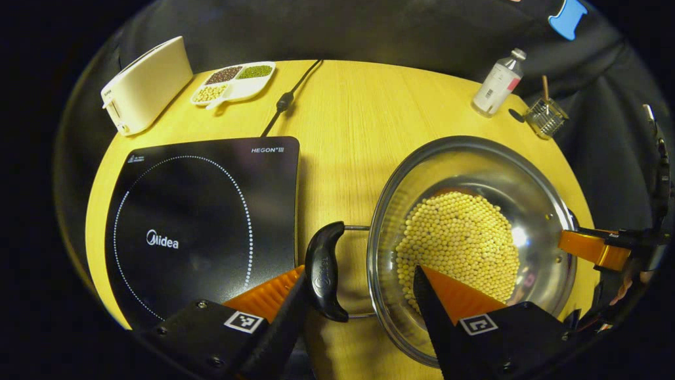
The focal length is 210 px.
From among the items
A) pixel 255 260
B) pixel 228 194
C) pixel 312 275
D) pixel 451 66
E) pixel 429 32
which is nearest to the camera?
pixel 312 275

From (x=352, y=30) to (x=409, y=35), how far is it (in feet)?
0.385

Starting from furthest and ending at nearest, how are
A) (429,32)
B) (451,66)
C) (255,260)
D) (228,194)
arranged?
(451,66), (429,32), (228,194), (255,260)

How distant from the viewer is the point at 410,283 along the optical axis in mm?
166

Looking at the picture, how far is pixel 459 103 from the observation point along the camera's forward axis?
33.1cm

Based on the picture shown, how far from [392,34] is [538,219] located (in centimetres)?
44.9

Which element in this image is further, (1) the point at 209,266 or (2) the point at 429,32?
(2) the point at 429,32

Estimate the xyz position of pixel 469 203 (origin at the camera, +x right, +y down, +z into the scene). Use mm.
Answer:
(148, 19, 204)

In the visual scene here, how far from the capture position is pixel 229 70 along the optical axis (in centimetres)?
33.7

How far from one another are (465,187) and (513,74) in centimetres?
27.0

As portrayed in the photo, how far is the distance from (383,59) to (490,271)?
19.04 inches

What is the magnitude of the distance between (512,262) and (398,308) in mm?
155

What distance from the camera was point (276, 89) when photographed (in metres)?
0.316

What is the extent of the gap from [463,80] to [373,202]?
0.454m

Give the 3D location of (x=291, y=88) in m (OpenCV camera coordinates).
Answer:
(-0.085, -0.196, 0.319)

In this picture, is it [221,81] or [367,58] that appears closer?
[221,81]

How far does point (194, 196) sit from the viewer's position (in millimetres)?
164

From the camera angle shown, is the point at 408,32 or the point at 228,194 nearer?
the point at 228,194

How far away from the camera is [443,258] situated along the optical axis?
0.585 feet

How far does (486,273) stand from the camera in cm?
16.6

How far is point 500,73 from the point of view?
0.749 ft

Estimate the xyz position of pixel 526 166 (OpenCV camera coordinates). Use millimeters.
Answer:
(211, -29, 165)

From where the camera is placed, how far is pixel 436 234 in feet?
0.619
